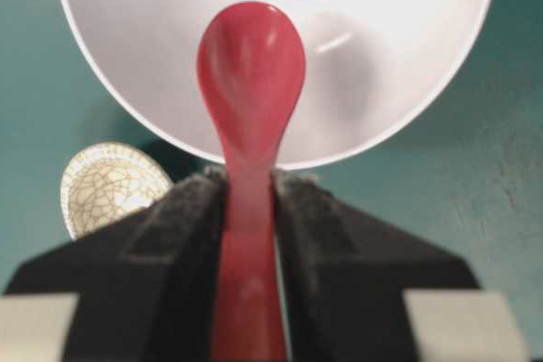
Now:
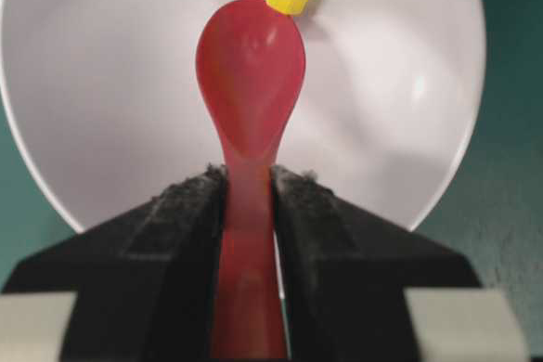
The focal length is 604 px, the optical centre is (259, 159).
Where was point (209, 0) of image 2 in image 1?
out of view
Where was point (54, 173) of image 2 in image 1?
[104, 35]
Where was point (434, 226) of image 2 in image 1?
[455, 104]
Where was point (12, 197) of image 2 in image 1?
[56, 74]
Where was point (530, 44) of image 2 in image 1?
out of view
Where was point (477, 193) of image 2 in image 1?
[498, 73]
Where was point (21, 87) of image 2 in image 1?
out of view
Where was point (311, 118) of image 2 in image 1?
out of view
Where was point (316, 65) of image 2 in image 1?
out of view
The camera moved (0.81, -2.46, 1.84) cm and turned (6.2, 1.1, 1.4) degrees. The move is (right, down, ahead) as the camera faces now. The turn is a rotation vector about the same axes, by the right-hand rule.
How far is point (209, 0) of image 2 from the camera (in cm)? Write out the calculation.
Same point in image 1: out of view, so can't triangulate
Estimated depth ≈ 22.8 cm
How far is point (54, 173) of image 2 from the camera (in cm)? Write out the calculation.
Same point in image 1: (104, 35)
Lens distortion: small
Corrected for the turn = (104, 35) rotated by (-6.2, -1.1, -1.4) degrees = (92, 105)
Shift in y = 105 - 173 = -68 px
Pixels from centre = 105 - 159 = -54 px
Depth = (focal length × move down - pixels from centre × move ahead) / shift = (604 × (-2.46) - (-54) × 1.84) / (-68) = (-1485.84 - (-99.36)) / (-68) = -1386.48 / (-68) = 20.4 cm
